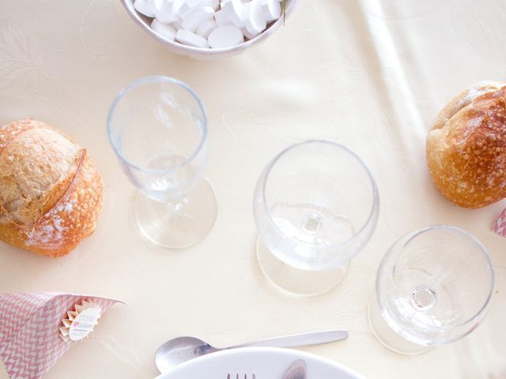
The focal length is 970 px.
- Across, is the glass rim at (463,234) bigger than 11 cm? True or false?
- false
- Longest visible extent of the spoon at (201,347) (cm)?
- 15.2 cm
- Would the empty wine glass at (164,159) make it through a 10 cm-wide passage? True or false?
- true
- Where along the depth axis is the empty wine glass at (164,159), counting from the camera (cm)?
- 78.3 cm
